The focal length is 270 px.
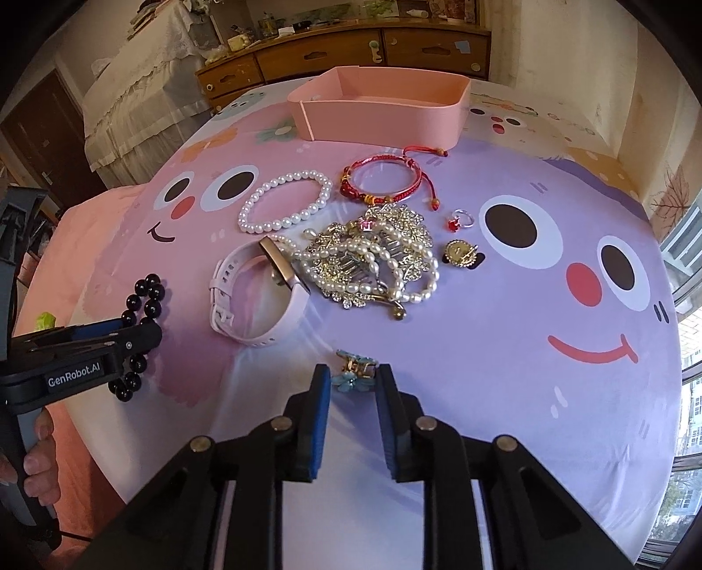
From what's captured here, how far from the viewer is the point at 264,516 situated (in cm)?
3.9

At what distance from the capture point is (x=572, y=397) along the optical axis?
0.104m

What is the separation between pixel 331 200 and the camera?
19.3 centimetres

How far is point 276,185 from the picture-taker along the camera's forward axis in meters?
0.212

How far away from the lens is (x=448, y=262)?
0.152 metres

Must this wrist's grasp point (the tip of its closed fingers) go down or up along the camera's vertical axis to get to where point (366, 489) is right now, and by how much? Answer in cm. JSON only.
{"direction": "down", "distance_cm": 5.4}

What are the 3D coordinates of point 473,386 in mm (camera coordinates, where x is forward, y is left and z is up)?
(120, -61, -42)

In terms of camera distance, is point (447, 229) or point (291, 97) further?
point (291, 97)

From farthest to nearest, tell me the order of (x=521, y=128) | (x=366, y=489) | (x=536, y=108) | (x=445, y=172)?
(x=536, y=108) → (x=521, y=128) → (x=445, y=172) → (x=366, y=489)

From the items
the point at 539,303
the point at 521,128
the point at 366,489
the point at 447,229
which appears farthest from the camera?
the point at 521,128

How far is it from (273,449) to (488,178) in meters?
0.225

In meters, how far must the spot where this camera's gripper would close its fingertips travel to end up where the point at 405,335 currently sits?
0.034

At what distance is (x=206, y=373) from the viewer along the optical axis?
5.83 inches

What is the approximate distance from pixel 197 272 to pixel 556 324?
0.254 m

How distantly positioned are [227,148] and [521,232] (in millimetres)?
341

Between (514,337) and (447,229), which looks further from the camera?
(447,229)

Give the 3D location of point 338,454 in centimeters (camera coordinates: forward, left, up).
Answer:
(11.7, 0.7, -7.5)

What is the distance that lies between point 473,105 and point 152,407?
0.451 meters

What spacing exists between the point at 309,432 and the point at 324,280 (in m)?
0.096

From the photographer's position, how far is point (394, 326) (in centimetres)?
14.1

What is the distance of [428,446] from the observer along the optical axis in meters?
0.065

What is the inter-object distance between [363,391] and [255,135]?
326mm

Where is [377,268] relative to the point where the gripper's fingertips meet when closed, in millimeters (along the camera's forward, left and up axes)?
(11, -12, 54)

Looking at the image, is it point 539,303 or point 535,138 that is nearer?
point 539,303

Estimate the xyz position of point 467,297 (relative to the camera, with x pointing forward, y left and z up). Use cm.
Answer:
(14.1, -6.5, 0.3)

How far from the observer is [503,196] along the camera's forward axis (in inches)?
6.67

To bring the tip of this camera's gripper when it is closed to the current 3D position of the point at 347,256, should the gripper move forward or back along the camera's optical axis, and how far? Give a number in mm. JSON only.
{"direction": "forward", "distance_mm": 21}
